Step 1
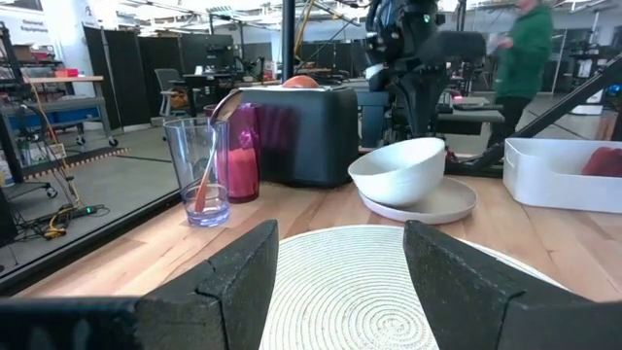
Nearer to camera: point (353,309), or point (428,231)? Point (428,231).
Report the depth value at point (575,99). 0.559m.
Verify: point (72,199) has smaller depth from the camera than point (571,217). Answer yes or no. No.
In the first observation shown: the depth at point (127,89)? 5.478m.
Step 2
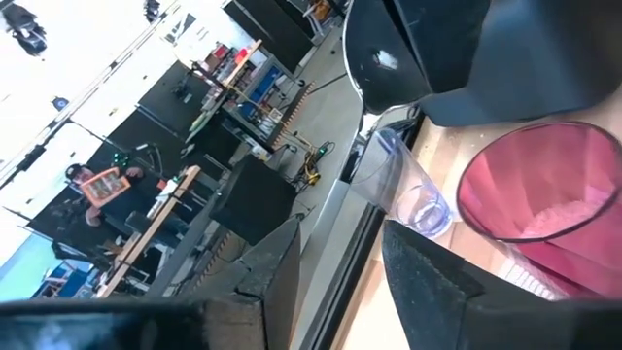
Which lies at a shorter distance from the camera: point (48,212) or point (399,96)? Point (399,96).
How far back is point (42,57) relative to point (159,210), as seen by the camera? 0.794m.
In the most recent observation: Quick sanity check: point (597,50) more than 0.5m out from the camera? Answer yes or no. No.
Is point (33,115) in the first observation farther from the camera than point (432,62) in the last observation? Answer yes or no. Yes.
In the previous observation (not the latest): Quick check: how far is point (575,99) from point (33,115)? 4.694m.
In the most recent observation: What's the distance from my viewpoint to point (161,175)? 2.955m.
